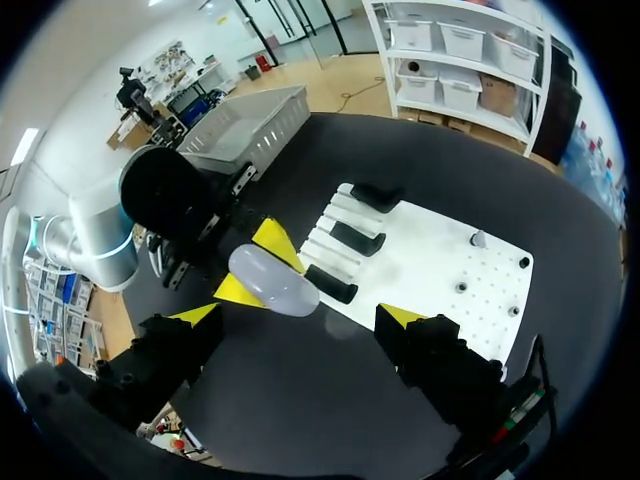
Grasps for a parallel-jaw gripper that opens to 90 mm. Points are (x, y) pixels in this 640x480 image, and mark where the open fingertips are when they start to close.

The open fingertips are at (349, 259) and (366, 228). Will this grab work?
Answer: Yes

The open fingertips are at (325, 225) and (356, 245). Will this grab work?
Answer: No

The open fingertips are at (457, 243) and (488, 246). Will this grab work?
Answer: Yes

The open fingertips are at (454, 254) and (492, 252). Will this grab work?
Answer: Yes

